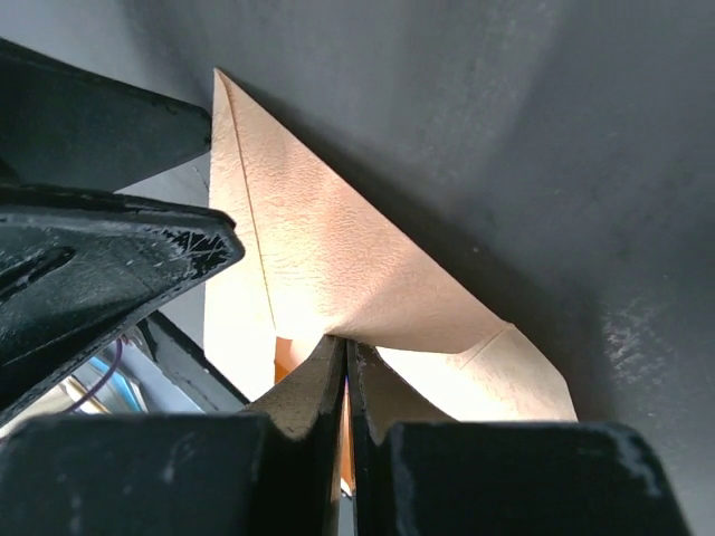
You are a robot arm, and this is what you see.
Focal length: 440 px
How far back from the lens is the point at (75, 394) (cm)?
~70.2 centimetres
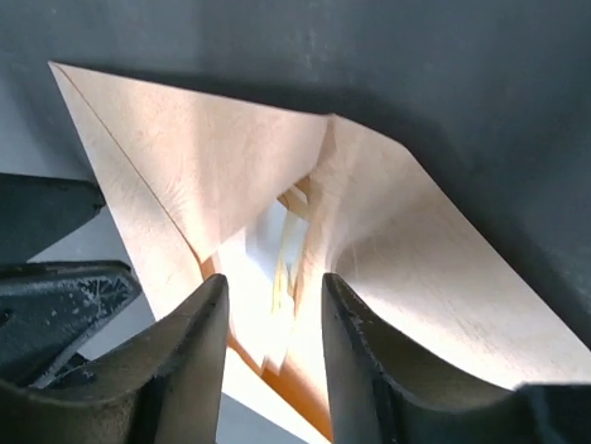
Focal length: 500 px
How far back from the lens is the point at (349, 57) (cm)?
~10.7 centimetres
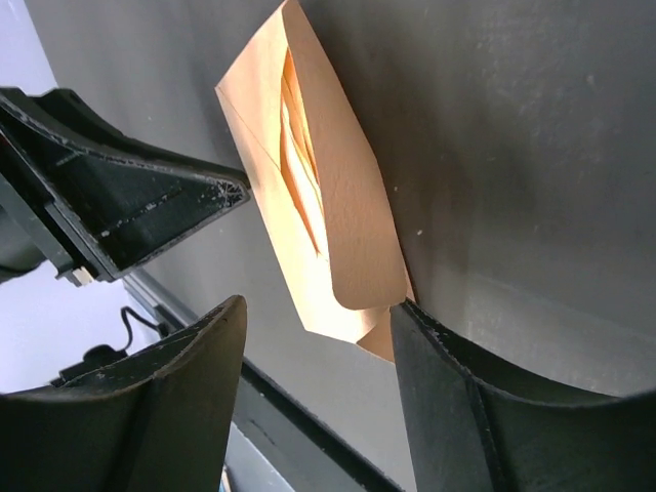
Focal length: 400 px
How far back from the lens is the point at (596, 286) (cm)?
~12.3 centimetres
